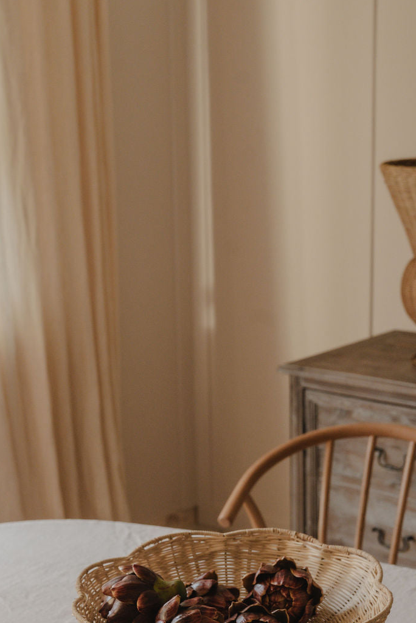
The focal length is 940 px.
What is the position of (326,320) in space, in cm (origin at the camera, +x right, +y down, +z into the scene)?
(36, 3, 286)

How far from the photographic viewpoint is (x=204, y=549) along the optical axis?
1142 millimetres

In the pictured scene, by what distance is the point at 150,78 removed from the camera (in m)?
2.98

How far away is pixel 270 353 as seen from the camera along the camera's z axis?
3006mm

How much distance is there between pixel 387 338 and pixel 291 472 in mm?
476

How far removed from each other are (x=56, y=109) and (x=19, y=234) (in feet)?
1.22

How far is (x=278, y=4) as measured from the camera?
2804mm

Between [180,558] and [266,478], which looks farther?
[266,478]

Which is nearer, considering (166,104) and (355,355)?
(355,355)

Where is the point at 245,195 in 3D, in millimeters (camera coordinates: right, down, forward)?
(118, -369, 2973)

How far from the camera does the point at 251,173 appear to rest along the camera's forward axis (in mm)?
2947

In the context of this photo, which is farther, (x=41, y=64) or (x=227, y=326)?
(x=227, y=326)

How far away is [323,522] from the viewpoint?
5.52 feet

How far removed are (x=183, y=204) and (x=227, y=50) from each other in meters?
0.51

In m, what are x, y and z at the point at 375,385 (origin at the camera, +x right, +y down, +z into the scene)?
(0.38, 0.17, 2.11)

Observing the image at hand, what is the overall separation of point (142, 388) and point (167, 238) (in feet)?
1.66

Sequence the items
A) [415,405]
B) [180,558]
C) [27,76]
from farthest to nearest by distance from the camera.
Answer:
[27,76]
[415,405]
[180,558]

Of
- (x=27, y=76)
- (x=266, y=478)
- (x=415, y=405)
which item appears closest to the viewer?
(x=415, y=405)

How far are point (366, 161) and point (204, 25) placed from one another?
727mm

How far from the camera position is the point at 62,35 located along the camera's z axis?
2.57 m

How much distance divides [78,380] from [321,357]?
2.58 feet

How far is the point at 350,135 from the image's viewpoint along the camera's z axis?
2715 mm

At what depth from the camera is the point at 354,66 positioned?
2669 mm
